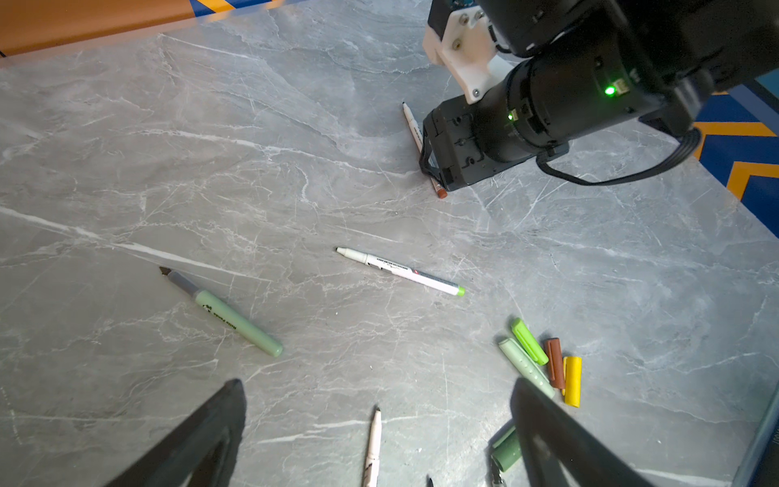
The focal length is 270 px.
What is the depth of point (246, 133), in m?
0.294
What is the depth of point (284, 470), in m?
0.200
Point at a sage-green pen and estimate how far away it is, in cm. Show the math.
Location: (229, 316)
Opposite edges: (160, 266), (281, 353)
Size in the image = sqrt((281 - 160)^2 + (353 - 266)^2) = 149 px
Real size: about 12.3 cm
Depth = focal length * real size / size in the image = 270 * 12.3 / 149 = 22.3 cm
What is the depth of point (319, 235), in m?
0.269
